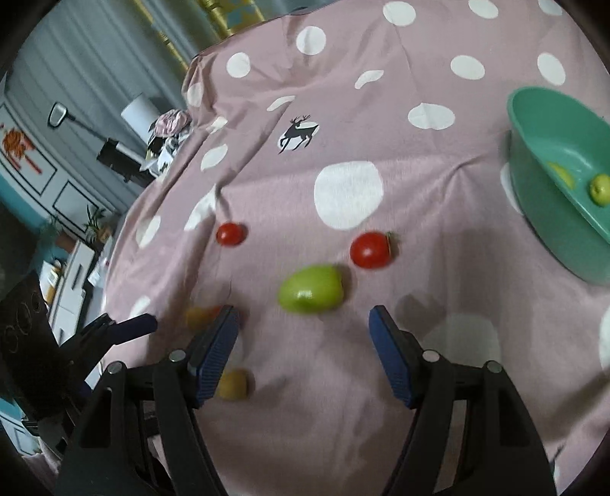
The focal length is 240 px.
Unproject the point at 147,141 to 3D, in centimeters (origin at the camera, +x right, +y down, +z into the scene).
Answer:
(-80.6, -54.3, 88.9)

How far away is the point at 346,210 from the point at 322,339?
11.5 cm

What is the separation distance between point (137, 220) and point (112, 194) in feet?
6.093

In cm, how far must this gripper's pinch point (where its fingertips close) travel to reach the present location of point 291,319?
5.9

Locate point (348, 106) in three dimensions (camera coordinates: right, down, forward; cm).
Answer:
(6.7, -22.8, 32.0)

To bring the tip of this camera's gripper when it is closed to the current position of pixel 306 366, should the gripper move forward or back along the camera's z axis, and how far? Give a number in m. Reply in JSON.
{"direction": "forward", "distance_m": 0.028}

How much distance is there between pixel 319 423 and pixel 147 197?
532 mm

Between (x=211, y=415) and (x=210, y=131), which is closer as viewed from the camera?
(x=211, y=415)

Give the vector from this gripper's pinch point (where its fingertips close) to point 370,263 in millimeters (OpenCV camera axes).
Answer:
(45, -26, 37)

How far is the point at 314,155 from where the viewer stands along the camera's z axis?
0.916ft

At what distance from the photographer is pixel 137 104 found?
0.730m

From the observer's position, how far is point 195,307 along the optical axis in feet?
0.682

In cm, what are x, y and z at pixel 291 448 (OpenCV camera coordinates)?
(-1.1, 14.3, 12.3)

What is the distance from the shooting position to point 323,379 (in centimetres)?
14.7

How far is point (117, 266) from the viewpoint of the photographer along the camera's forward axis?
0.360 m

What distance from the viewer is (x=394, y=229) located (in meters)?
0.178

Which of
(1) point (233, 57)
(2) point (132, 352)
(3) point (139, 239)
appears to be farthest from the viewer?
(1) point (233, 57)

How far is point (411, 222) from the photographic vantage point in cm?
17.1

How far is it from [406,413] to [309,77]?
0.566 metres

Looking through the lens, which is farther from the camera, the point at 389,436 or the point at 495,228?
the point at 495,228

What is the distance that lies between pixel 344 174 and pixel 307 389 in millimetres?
184

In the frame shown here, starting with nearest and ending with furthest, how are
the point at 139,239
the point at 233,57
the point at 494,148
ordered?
the point at 494,148 < the point at 139,239 < the point at 233,57

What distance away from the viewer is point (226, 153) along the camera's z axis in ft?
1.269

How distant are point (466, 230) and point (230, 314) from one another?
15.6 centimetres

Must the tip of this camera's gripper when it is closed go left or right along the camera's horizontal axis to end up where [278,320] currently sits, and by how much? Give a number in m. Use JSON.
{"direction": "left", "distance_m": 0.024}

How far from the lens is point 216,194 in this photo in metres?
0.269
